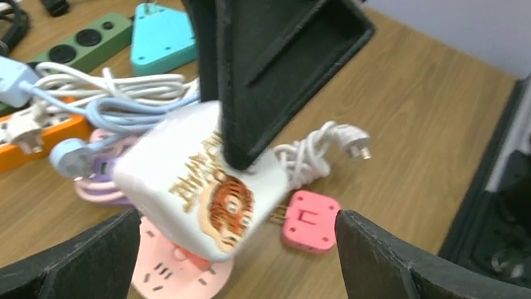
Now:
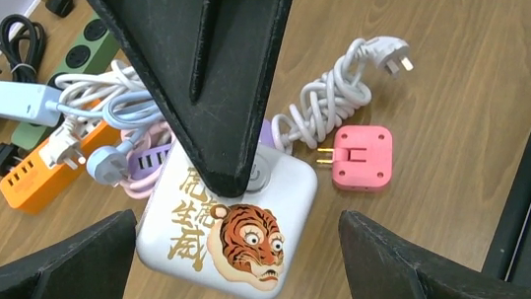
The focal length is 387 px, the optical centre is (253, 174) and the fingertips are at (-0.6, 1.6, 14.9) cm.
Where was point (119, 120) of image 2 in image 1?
[103, 119]
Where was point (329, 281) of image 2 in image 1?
out of view
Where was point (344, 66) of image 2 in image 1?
[315, 139]
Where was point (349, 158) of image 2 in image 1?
[300, 218]
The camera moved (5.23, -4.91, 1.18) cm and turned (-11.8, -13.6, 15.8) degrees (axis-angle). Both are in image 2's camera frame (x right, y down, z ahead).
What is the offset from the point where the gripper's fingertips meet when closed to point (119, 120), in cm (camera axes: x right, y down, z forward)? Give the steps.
In image 1: (103, 119)
Lens distortion: small
Without the rotation = (103, 119) rotated by (11.8, 13.6, -15.8) degrees = (177, 72)
Shift in x = 177 - 119 = 58 px
Pixels from centre = 177 - 253 = -76 px
Depth = (focal length · move right - pixels from centre · move ahead) / shift = (387 · 5.23 - (-76) · 1.18) / 58 = (2024.01 - (-89.68)) / 58 = 2113.69 / 58 = 36.4 cm
Right of the camera = (x - centre x) · depth / focal length = (119 - 253) · 36.4 / 387 = -12.6 cm
Down from the camera = (y - centre y) · depth / focal length = (120 - 174) · 36.4 / 387 = -5.1 cm
From the fingertips = (right, down, depth) - fingertips = (-12.6, -5.1, 36.4) - (-0.6, 1.6, 14.9) = (-12.0, -6.7, 21.5) cm
Between the fingers? no
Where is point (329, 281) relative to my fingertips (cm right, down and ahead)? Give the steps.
In image 1: out of view, so can't triangulate
Depth ≈ 35.9 cm
Right of the camera = (x - centre x) · depth / focal length = (329 - 253) · 35.9 / 387 = 7.1 cm
Down from the camera = (y - centre y) · depth / focal length = (281 - 174) · 35.9 / 387 = 9.9 cm
From the fingertips = (right, down, depth) - fingertips = (7.1, 9.9, 35.9) - (-0.6, 1.6, 14.9) = (7.7, 8.3, 21.0) cm
Between the fingers? no
